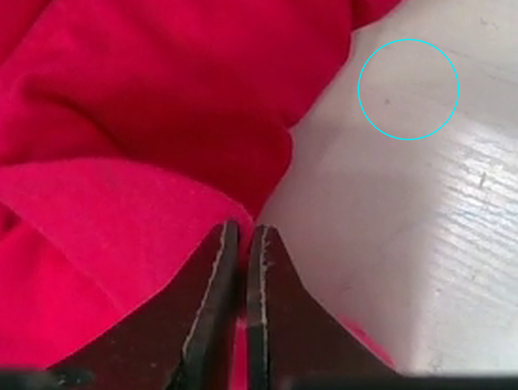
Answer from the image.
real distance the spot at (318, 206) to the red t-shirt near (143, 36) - 8.2 cm
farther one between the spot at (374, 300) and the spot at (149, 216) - the spot at (374, 300)
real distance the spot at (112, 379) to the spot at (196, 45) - 16.1 cm
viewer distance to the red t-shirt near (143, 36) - 22.2 cm
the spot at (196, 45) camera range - 22.2 cm
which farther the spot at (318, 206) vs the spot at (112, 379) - the spot at (318, 206)
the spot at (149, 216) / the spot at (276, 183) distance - 6.0 cm
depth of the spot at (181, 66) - 22.5 cm
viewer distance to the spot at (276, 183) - 24.3 cm
